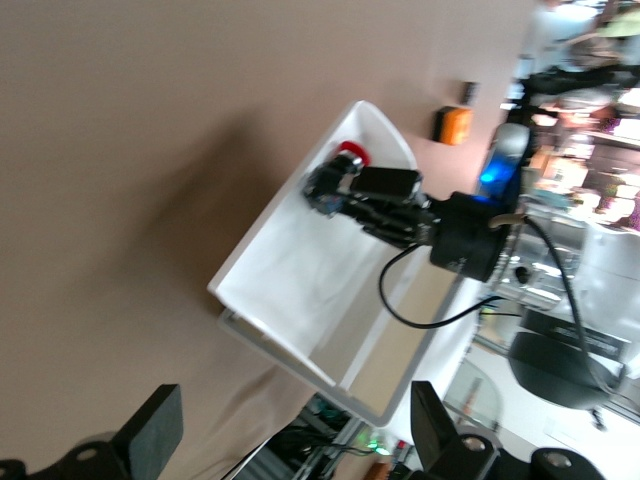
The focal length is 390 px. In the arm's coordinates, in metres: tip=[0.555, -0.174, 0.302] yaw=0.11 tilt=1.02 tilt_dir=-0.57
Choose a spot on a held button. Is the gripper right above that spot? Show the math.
Held button: pixel (359, 151)
Where the gripper would land: (14, 184)
Error right in the picture ≈ 0.262 m
Error up in the picture ≈ -0.023 m (as if seen from straight overhead; perspective puts the point's pixel above the landing spot)
Picture right, in the arm's axes = (cos(yaw), sin(yaw)) = (cos(0.11), sin(0.11)) = (0.994, 0.110)
Picture up, in the arm's axes = (-sin(yaw), cos(yaw)) = (-0.110, 0.994)
Move = error right × picture right + error up × picture up = 0.262 × (0.994, 0.110) + (-0.023) × (-0.110, 0.994) = (0.263, 0.006) m
New position = tip + move = (0.555, -0.174) + (0.263, 0.006) = (0.818, -0.168) m
Length of the move = √(0.263² + 0.006²) = 0.263 m
Lined up (within 0.02 m)? 0.263 ≥ 0.02, so no
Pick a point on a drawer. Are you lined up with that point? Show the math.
Drawer: pixel (290, 279)
Where the gripper would land: (14, 184)
Error right in the picture ≈ 0.168 m
Error up in the picture ≈ -0.151 m
Picture right, in the arm's axes = (cos(yaw), sin(yaw)) = (cos(0.11), sin(0.11)) = (0.994, 0.110)
Picture up, in the arm's axes = (-sin(yaw), cos(yaw)) = (-0.110, 0.994)
Move = error right × picture right + error up × picture up = 0.168 × (0.994, 0.110) + (-0.151) × (-0.110, 0.994) = (0.184, -0.132) m
New position = tip + move = (0.555, -0.174) + (0.184, -0.132) = (0.739, -0.306) m
Length of the move = √(0.184² + (-0.132)²) = 0.226 m
Lined up (within 0.02 m)? 0.226 ≥ 0.02, so no
